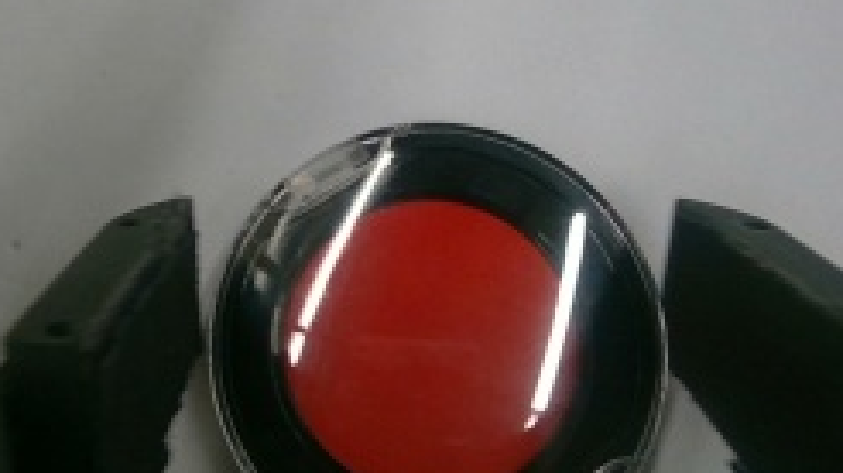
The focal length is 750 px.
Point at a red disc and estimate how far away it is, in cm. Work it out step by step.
Position in the image: (419, 313)
Edge pixels: (282, 349), (570, 349)
Apparent span = 570 - 282 = 288 px
True span: about 4.0 cm
Depth = focal length * true span / apparent span = 750 * 4.0 / 288 = 10.4 cm
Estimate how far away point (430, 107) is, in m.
0.12
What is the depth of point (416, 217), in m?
0.11
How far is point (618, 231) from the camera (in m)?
0.10
